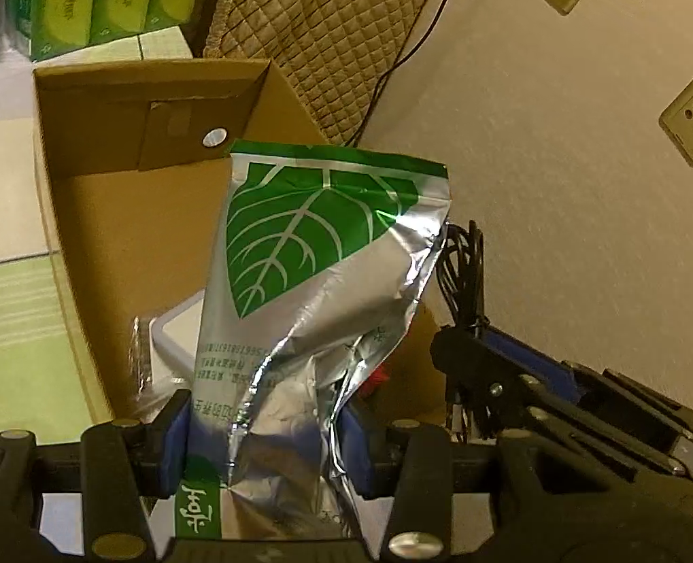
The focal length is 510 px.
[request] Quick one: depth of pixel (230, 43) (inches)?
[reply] The depth of pixel (230, 43) is 28.0 in.
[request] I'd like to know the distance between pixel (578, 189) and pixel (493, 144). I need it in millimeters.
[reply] Between pixel (578, 189) and pixel (493, 144), the distance is 177 mm.
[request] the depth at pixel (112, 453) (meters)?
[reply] The distance from the camera to pixel (112, 453) is 0.083 m.
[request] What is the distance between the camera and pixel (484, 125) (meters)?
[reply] Seen from the camera, pixel (484, 125) lies at a depth of 0.833 m.
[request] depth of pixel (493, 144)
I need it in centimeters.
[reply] Seen from the camera, pixel (493, 144) lies at a depth of 82.8 cm.
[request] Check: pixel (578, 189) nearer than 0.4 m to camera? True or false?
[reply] false
